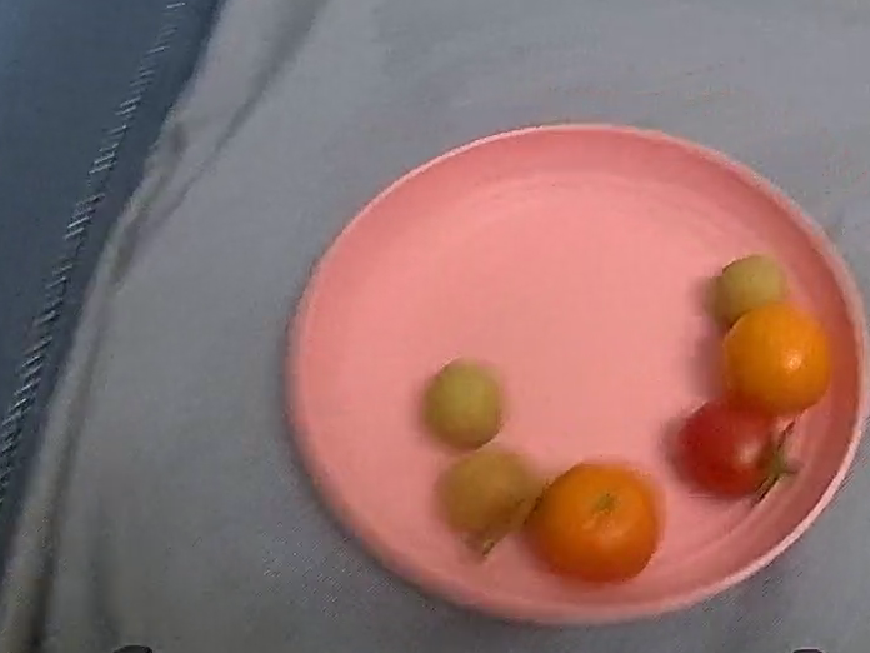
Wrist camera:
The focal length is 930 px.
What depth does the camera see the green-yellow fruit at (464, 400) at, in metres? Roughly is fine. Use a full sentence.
The distance from the camera to the green-yellow fruit at (464, 400) is 0.31 metres.
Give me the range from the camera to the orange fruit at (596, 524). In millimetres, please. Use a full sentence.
The orange fruit at (596, 524) has a depth from the camera of 278 millimetres.
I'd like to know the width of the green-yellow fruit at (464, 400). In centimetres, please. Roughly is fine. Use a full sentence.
The span of the green-yellow fruit at (464, 400) from edge to edge is 3 centimetres.
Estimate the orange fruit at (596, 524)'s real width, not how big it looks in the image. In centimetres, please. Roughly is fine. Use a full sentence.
The orange fruit at (596, 524) has a width of 4 centimetres.
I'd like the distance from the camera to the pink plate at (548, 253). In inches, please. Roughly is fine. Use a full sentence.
The pink plate at (548, 253) sits 14 inches from the camera.
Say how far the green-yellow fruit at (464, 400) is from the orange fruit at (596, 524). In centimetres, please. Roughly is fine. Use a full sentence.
The estimated distance from the orange fruit at (596, 524) to the green-yellow fruit at (464, 400) is 7 centimetres.
